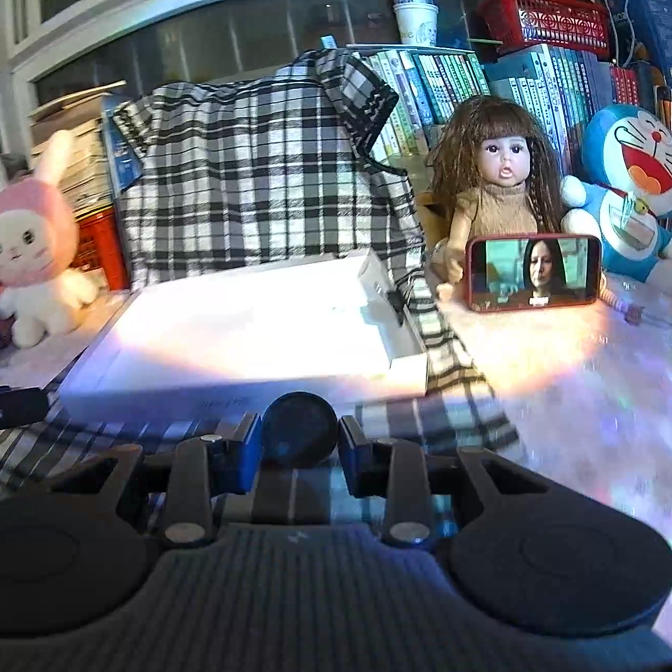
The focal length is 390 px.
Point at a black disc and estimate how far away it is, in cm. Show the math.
Pixel: (300, 436)
Endpoints: (299, 392), (299, 468)
Size in the image = 468 - 392 = 76 px
Actual size ≈ 2.9 cm
Depth = focal length · actual size / size in the image = 390 · 2.9 / 76 = 14.9 cm
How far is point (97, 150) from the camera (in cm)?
48.4
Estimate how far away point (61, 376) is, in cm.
36.9
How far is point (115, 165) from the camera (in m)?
0.499
